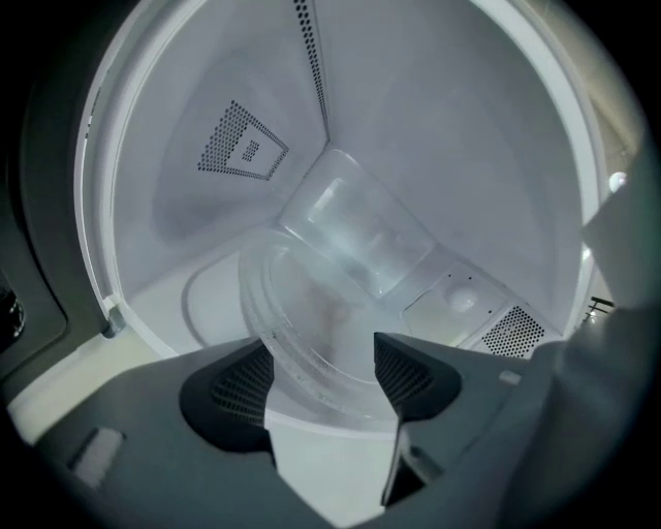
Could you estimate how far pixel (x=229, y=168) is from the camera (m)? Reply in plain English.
The depth of pixel (x=229, y=168) is 0.113 metres.
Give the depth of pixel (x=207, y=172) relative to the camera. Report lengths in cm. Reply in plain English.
Pixel (x=207, y=172) is at a depth of 9.2 centimetres.
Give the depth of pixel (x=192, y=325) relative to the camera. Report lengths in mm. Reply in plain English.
The range from the camera to pixel (x=192, y=325) is 74 millimetres.
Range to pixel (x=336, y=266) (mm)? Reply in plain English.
Seen from the camera, pixel (x=336, y=266) lies at a depth of 300 millimetres.
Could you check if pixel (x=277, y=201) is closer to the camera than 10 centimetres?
no
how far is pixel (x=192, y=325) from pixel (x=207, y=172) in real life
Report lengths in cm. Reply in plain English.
Pixel (x=207, y=172) and pixel (x=192, y=325) are 11.0 centimetres apart.
